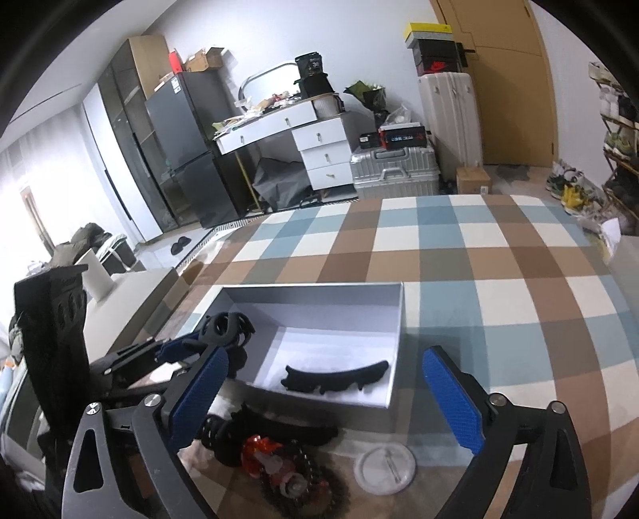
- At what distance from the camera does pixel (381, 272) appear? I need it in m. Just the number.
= 0.296
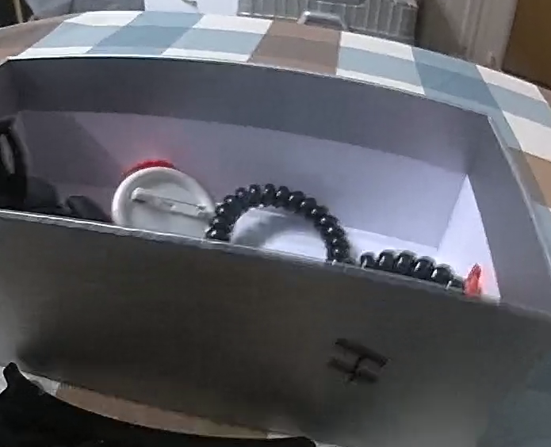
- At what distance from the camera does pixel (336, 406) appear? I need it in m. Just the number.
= 0.115
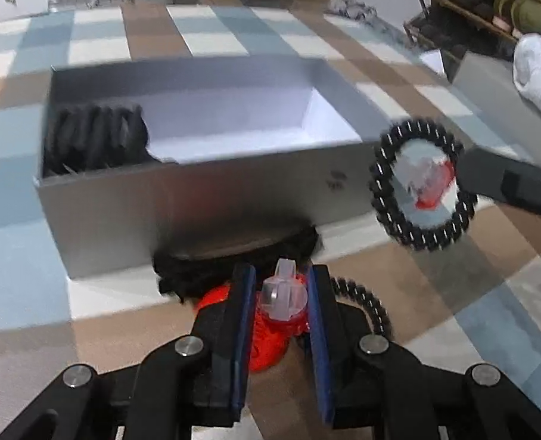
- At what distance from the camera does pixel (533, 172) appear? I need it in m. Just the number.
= 0.110
